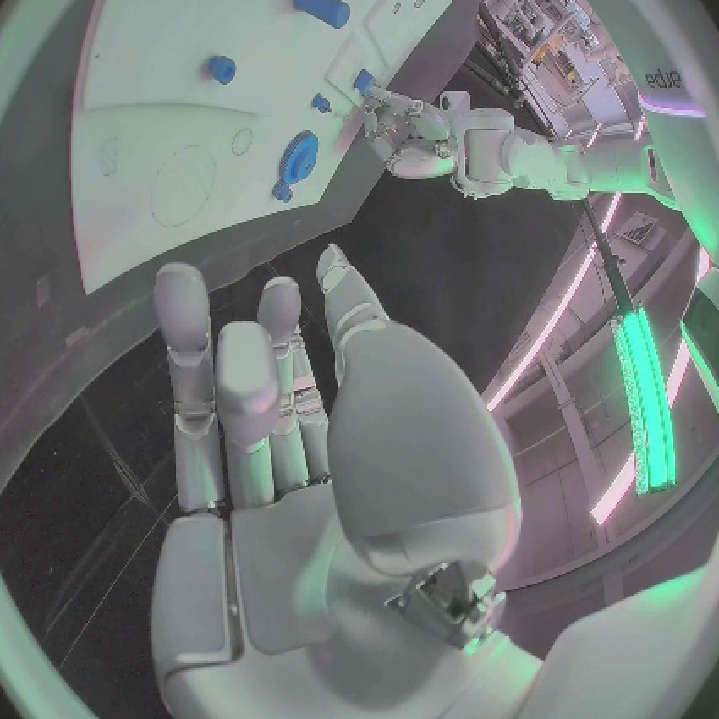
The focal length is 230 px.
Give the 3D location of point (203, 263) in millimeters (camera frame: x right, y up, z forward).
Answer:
(-191, 94, 229)

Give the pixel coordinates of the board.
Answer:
(171,43)

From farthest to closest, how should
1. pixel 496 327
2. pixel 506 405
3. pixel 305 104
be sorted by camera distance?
pixel 506 405 → pixel 496 327 → pixel 305 104

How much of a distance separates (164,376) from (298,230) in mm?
544

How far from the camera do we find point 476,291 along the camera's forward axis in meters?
1.08

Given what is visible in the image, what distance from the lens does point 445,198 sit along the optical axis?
3.100 feet

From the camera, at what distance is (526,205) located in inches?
34.79

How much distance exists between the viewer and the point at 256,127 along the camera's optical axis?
0.15 metres

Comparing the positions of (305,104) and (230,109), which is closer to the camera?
(230,109)

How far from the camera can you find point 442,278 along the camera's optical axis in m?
1.09

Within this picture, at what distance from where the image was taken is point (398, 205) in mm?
986

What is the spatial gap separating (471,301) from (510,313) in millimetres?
244

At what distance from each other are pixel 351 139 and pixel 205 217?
0.28 metres

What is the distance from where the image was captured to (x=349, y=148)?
343 mm

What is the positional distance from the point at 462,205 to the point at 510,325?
0.58 metres

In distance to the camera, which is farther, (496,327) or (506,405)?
(506,405)

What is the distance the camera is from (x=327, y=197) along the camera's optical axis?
1.449ft

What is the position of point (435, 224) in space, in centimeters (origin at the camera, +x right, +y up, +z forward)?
(37.6, 52.4, 99.9)
